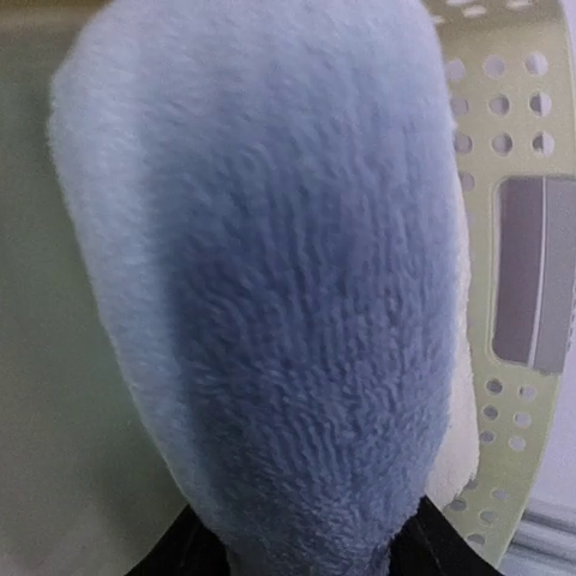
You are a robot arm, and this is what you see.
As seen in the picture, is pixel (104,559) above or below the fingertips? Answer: Below.
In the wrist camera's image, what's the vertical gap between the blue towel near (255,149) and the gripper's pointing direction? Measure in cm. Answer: Up 8 cm.
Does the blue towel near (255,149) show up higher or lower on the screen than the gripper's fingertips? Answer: Higher.
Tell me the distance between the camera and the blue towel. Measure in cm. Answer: About 5 cm.
